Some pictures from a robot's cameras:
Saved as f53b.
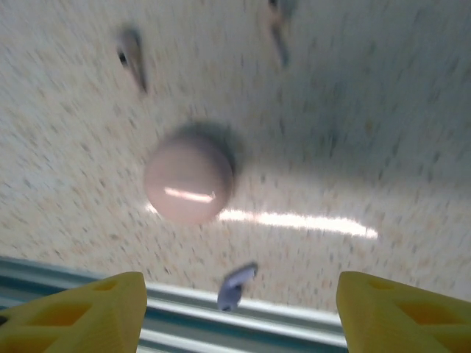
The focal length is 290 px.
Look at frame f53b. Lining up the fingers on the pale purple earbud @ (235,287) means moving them 0 cm left and 7 cm down.
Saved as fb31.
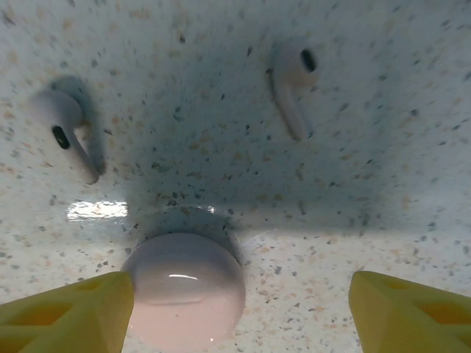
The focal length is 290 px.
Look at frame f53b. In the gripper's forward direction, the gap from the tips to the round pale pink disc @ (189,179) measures 6 cm.
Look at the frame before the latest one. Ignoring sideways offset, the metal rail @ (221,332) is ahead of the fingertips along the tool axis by 6 cm.
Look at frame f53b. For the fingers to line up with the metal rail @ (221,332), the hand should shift 1 cm left.
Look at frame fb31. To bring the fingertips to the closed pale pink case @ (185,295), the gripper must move 2 cm left, 1 cm down and 0 cm forward.
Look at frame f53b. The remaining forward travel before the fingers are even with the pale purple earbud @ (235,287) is 6 cm.
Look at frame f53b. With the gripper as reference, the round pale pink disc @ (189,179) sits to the left.
